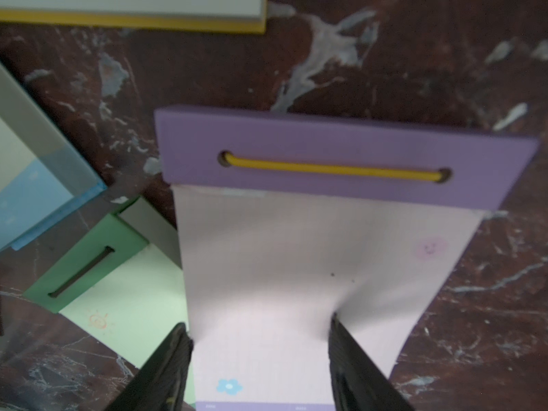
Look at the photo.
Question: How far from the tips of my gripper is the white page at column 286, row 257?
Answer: That's about 1.4 in.

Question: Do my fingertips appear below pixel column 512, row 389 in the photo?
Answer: No.

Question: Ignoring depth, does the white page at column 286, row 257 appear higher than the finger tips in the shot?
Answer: Yes.

